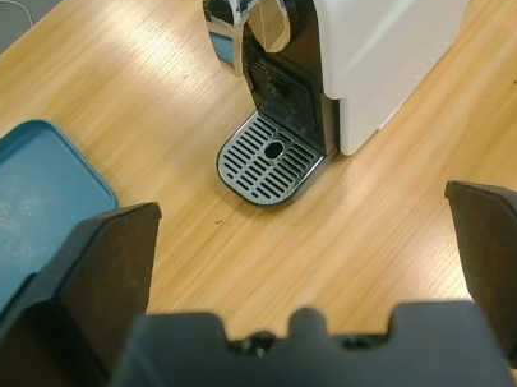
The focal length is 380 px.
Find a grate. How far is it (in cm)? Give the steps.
Location: (266, 161)
Endpoints: (242, 196), (288, 131)
Apparent size = √((288 - 242)² + (196 - 131)²) = 80 px
Physical size ≈ 7.4 cm
Depth = focal length × physical size / apparent size = 380 × 7.4 / 80 = 35.1 cm
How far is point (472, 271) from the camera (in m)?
0.11
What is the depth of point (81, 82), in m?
0.42
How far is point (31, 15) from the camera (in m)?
1.53
